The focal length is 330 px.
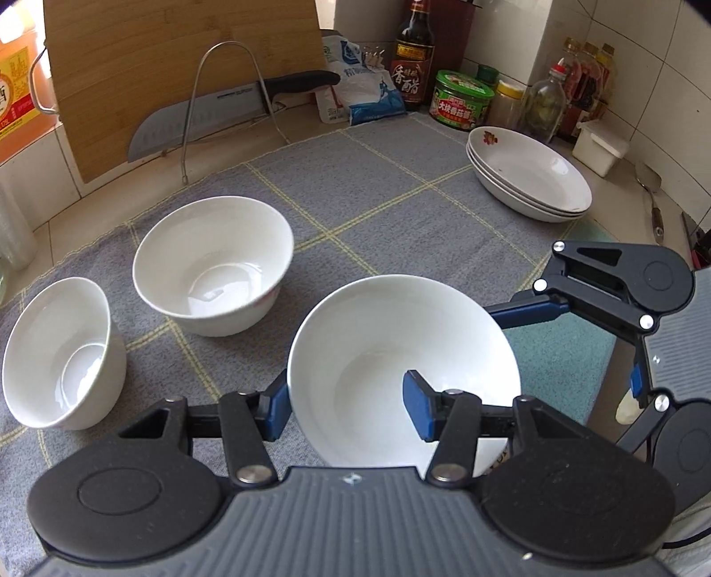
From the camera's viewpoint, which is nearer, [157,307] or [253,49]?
[157,307]

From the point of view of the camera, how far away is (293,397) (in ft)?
0.420

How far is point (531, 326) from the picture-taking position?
258 mm

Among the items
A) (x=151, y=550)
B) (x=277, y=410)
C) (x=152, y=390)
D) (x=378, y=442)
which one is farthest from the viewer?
(x=152, y=390)

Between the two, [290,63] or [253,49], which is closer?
[253,49]

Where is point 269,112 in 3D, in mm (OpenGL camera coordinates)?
(-102, 233, -358)

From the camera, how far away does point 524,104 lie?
0.459 m

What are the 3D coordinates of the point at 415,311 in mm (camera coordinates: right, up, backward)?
(34, -7, -175)

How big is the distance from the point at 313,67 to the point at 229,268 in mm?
330

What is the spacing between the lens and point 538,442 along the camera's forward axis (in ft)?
0.210

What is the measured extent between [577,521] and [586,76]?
2.654ft

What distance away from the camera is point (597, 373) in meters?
0.234

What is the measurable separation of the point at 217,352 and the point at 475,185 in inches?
13.58

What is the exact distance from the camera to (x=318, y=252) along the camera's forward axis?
281 millimetres

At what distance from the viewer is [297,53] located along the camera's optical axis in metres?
0.350

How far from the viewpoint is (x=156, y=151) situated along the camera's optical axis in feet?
0.941

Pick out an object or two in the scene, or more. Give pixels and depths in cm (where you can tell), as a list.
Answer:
- grey checked cloth (378,195): 33.9 cm
- wide white ceramic bowl (402,368)
- wire rack (193,94)
- wooden cutting board (178,70): 25.8 cm
- steel cleaver (201,120): 30.4 cm

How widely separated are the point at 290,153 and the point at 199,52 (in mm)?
175
